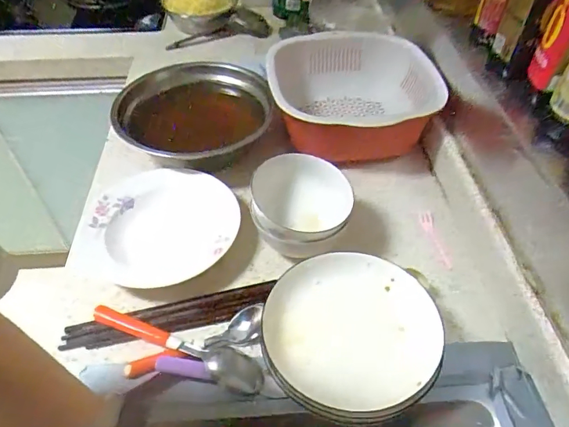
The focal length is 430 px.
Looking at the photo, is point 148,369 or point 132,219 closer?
point 148,369

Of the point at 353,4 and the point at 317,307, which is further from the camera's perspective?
the point at 353,4

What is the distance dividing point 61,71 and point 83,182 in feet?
1.096

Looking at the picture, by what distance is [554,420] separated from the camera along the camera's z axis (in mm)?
410

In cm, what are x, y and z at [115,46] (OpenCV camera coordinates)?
(-38.4, -38.1, 98.7)

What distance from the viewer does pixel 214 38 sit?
97.0 centimetres

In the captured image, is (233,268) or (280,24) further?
(280,24)

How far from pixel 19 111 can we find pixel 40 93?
123 millimetres

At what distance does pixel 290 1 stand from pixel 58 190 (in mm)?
791

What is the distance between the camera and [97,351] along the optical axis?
0.475 m

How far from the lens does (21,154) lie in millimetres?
1131

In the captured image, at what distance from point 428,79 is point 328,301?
0.462 m

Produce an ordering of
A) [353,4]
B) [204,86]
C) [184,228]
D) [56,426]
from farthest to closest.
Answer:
1. [353,4]
2. [204,86]
3. [184,228]
4. [56,426]

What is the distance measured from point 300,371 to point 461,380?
0.175m

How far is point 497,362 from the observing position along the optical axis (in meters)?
0.474

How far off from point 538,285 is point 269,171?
0.333 metres

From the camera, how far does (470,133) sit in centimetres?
61.3

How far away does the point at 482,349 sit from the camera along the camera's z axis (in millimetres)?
485

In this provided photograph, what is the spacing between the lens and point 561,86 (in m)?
0.466

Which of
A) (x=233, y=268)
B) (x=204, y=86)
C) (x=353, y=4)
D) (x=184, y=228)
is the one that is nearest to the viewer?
(x=233, y=268)

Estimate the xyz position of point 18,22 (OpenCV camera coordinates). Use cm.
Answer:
(-68.6, -49.3, 111.9)

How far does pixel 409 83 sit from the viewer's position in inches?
29.89

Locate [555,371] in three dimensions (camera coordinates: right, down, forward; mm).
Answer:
(263, 153, 421)
